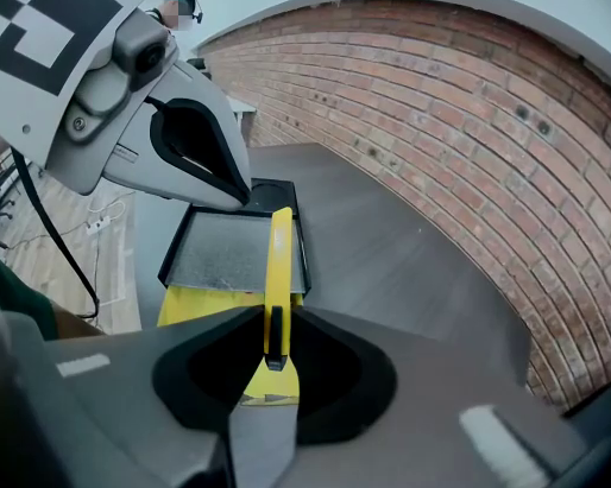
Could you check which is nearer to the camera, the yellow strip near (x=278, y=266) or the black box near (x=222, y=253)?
the yellow strip
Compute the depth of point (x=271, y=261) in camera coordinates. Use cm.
13 centimetres
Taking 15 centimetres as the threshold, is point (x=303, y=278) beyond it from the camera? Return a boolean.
true
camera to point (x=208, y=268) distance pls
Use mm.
233 millimetres
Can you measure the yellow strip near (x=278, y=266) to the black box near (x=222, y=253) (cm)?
17 centimetres
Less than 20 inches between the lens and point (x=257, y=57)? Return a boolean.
false
